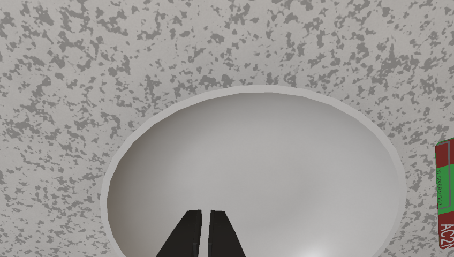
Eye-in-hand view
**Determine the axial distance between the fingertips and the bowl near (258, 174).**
About 2.3 cm.

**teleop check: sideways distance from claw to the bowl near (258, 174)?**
Should be 2.6 cm right.

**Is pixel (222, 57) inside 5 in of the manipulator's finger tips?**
Yes

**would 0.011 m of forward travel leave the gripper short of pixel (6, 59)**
Yes

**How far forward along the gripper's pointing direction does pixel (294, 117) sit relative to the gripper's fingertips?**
Close to 1.7 cm.

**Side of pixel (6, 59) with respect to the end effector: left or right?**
I'm going with left.

